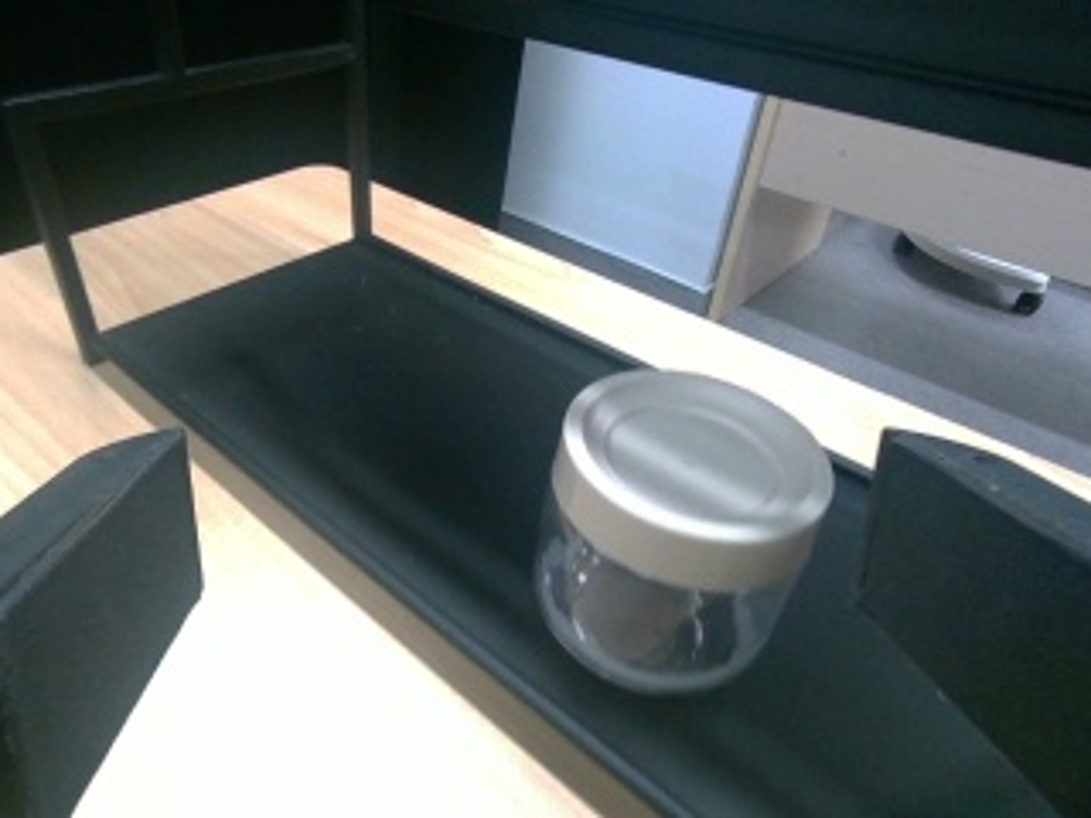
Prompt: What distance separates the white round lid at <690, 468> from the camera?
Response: 215 mm

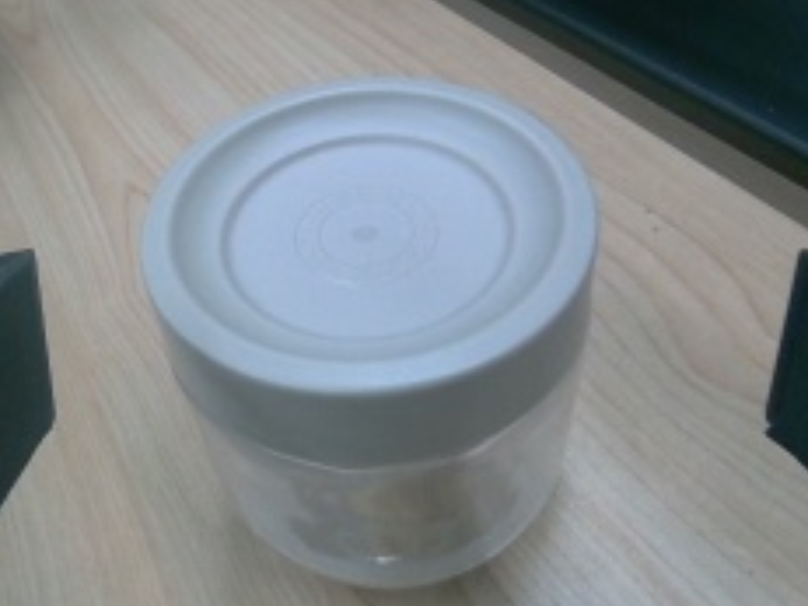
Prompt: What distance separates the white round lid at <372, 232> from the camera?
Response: 136 mm

